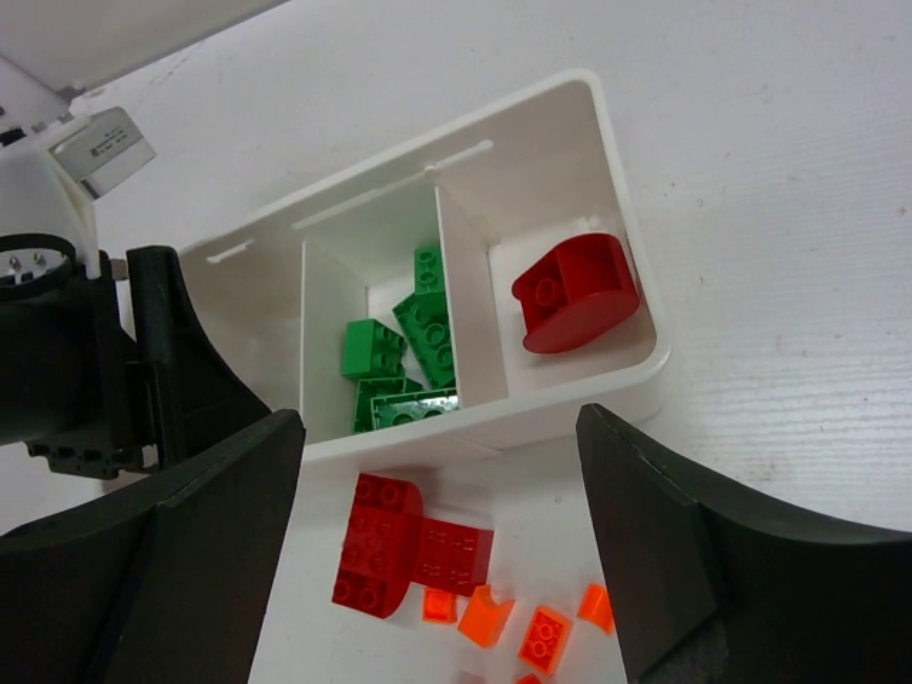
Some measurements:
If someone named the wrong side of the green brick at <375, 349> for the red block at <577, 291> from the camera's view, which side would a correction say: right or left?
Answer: Right.
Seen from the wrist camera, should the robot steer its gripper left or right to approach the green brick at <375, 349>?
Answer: Left.
